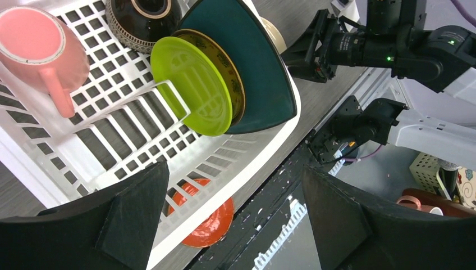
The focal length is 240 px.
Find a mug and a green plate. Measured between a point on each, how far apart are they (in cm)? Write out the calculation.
Mug: pixel (44, 57), depth ≈ 23.9 cm
Green plate: pixel (181, 64), depth ≈ 32.3 cm
Gap in the image plane ≈ 11.8 cm
Depth gap = 32.3 − 23.9 = 8.4 cm
Total distance = √(gap in the image plane² + depth gap²) = √(11.8² + 8.4²) = 14.5 cm
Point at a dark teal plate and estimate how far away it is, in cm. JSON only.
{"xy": [223, 19], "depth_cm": 28.2}
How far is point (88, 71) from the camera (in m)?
0.338
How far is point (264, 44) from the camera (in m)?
0.268
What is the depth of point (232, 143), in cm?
40.7
